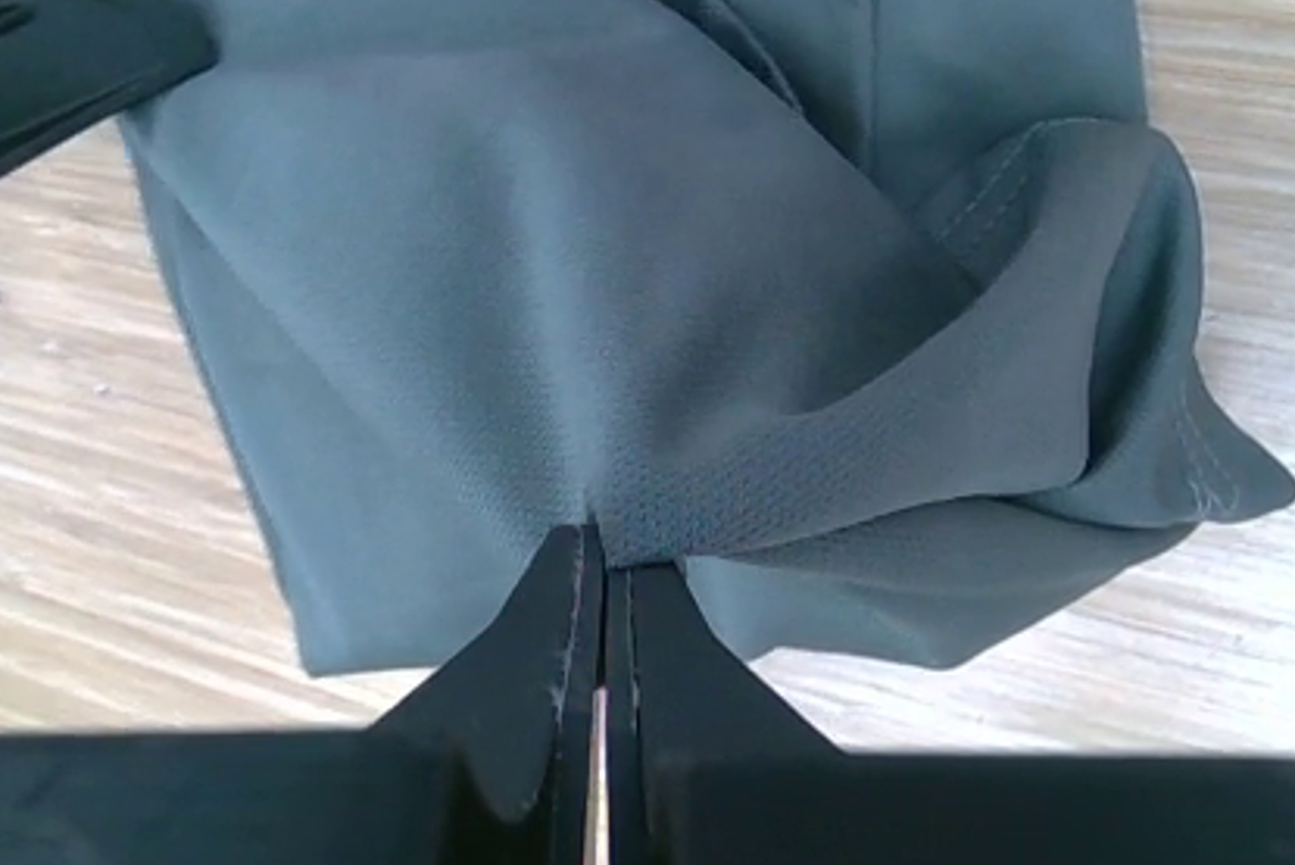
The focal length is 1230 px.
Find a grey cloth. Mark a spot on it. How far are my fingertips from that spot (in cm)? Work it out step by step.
Where the fingertips would meet: pixel (605, 555), depth ~ 14.9 cm
Grey cloth: pixel (669, 167), depth ~ 20.3 cm
Forward = object depth - fingertip depth = 20.3 - 14.9 = 5.4 cm
Right of the fingertips ~ 1.0 cm
Down from the fingertips ~ -5.8 cm
Total distance = sqrt(forward**2 + right**2 + down**2) = sqrt(5.4**2 + 1.0**2 + (-5.8)**2) = 8.0 cm
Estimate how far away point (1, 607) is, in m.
0.37
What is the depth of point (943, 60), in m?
0.24
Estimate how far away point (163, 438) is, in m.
0.34
